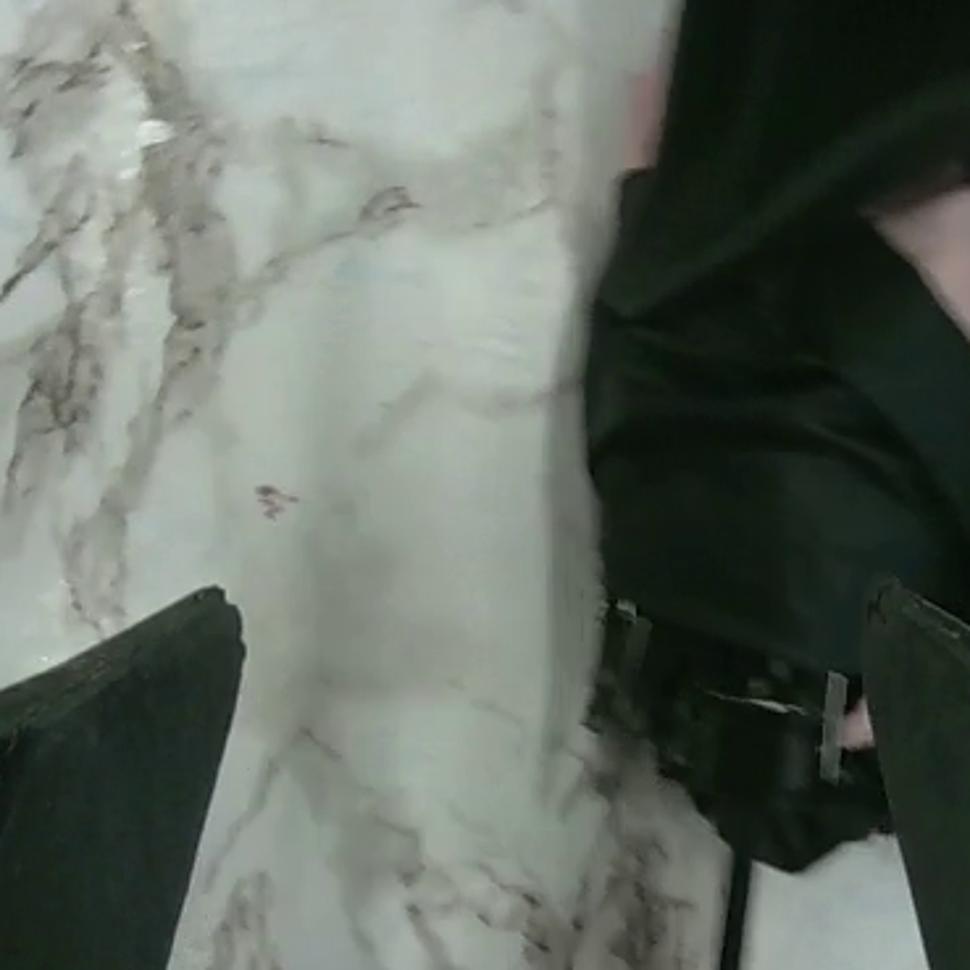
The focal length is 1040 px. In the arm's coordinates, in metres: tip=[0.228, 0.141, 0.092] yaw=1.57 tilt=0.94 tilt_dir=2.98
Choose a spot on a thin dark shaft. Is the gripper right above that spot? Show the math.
Thin dark shaft: pixel (732, 921)
Where the gripper would land: (481, 587)
Gap right in the image ≈ 0.057 m
Gap up in the image ≈ -0.078 m
Image right, in the arm's axes = (cos(yaw), sin(yaw)) = (cos(1.57), sin(1.57)) = (0.001, 1.000)
Image up, in the arm's axes = (-sin(yaw), cos(yaw)) = (-1.000, 0.001)
Move = gap right * image right + gap up * image up = 0.057 * (0.001, 1.000) + (-0.078) * (-1.000, 0.001) = (0.078, 0.057) m
Target = tip + move = (0.228, 0.141) + (0.078, 0.057) = (0.306, 0.198) m
Length of the move = sqrt(0.078^2 + 0.057^2) = 0.097 m
Lined up (within 0.02 m)? 0.097 >= 0.02, so no
